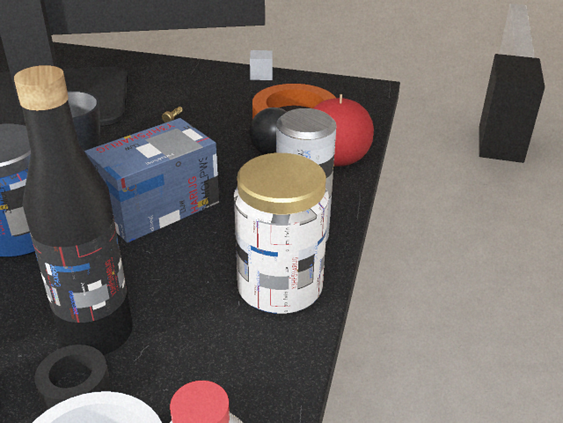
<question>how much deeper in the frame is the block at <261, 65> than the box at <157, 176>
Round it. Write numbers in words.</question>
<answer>Thirty-one centimetres</answer>
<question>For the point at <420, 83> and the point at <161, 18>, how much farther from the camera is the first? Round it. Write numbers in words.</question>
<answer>Two hundred five centimetres</answer>
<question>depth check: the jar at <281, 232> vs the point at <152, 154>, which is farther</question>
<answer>The point at <152, 154></answer>
